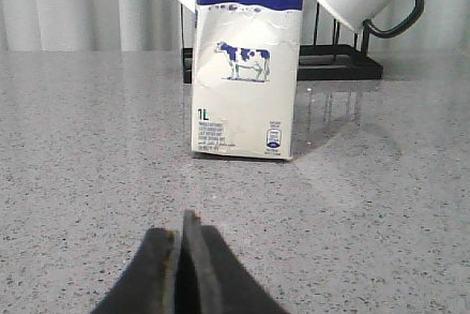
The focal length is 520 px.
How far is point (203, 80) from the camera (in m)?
0.374
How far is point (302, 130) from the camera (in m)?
0.454
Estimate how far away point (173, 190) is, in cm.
35.1
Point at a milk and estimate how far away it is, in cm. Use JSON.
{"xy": [247, 43], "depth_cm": 35.9}
